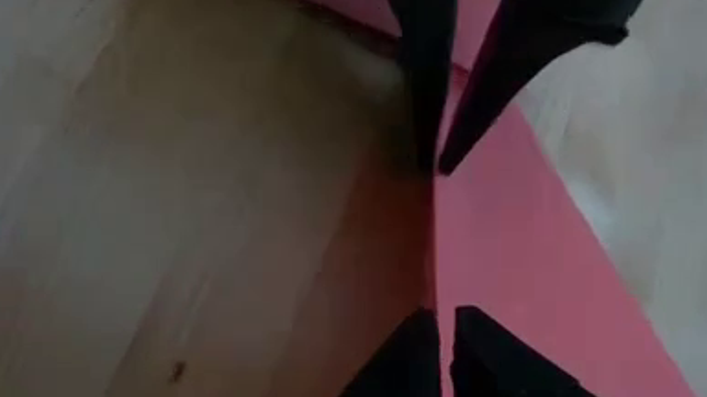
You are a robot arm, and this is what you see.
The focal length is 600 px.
Find the real distance, not the image one, between the spot at [72, 85] and the spot at [116, 225]. Report lengths in centimetres. -> 3.9
Between the spot at [562, 322] and the spot at [41, 11], what's the distance (centimetres)? -> 21.6
depth from camera for the spot at [562, 322]
Report lengths in centimetres. -> 24.7
am i right that the spot at [502, 133] is further from camera than the spot at [72, 85]
Answer yes or no. -> yes
Is the spot at [48, 136] further away from the camera than the spot at [313, 280]? Answer yes or no. -> no
Estimate depth: the spot at [41, 11]. Report lengths in centimetres. -> 16.1
